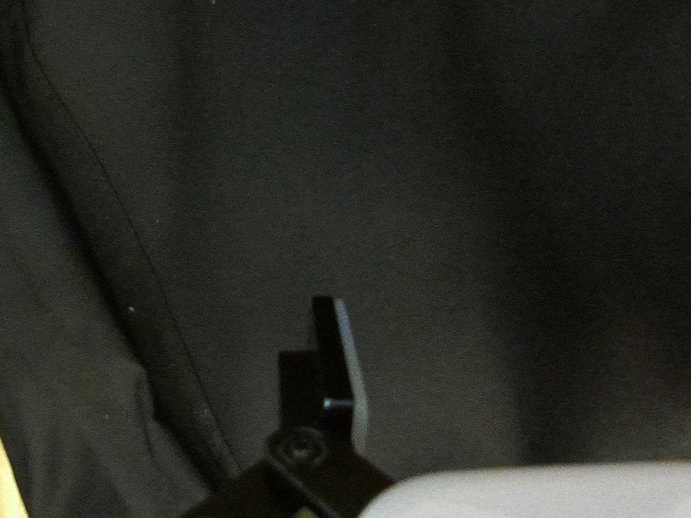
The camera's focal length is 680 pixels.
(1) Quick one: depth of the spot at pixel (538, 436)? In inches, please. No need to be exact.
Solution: 8 in.
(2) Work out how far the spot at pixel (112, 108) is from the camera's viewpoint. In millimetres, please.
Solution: 235 mm.
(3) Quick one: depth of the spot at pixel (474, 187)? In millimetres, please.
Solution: 202 mm.
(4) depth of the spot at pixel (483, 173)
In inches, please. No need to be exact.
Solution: 8 in.
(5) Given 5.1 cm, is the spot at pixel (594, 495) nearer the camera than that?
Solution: No.
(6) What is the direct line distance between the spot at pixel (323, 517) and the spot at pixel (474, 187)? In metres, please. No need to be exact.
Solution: 0.13 m.
